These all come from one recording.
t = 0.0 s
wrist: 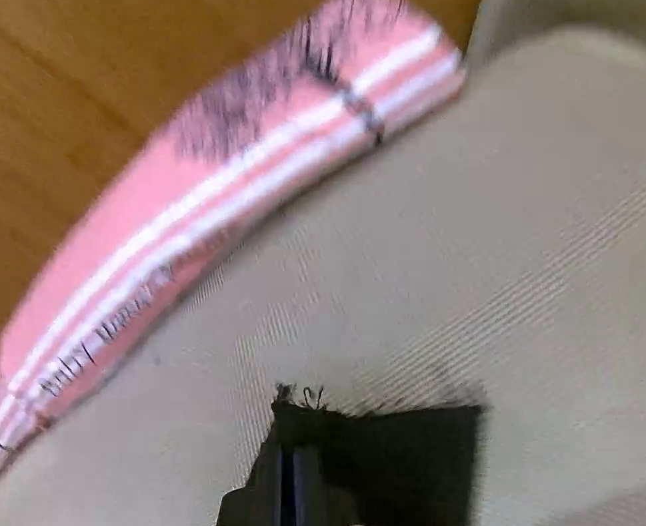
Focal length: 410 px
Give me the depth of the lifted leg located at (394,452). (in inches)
Roughly 6.5 inches
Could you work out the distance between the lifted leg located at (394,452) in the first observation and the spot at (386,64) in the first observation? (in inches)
Roughly 9.3 inches
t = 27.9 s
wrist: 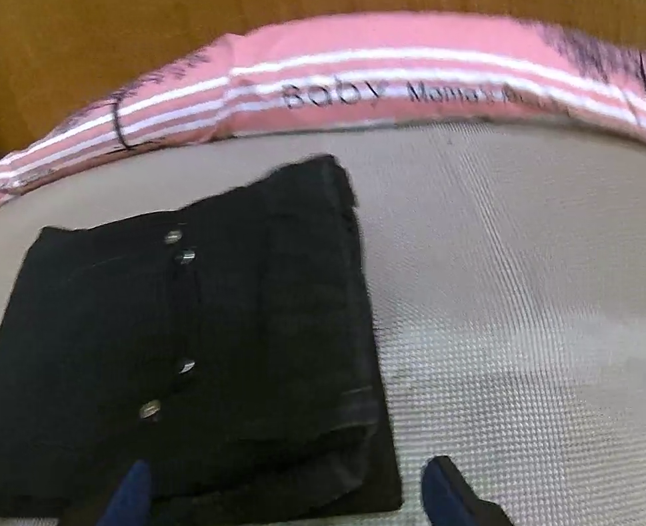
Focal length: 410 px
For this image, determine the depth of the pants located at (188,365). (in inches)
Roughly 7.0 inches
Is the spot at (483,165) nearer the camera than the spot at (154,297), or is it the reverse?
The spot at (154,297)
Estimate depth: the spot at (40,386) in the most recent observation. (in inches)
Roughly 7.7 inches
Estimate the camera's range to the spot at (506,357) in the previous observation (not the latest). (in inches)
Roughly 6.5 inches
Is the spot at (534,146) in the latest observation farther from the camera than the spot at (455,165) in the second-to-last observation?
Yes
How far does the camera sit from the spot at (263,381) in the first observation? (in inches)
Roughly 9.3 inches
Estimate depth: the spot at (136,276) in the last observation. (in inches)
Roughly 8.9 inches
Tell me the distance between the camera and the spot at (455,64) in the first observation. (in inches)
Roughly 10.0 inches
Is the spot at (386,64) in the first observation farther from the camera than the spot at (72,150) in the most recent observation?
No
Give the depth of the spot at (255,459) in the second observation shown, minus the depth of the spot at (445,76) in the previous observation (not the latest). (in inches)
-5.0 inches
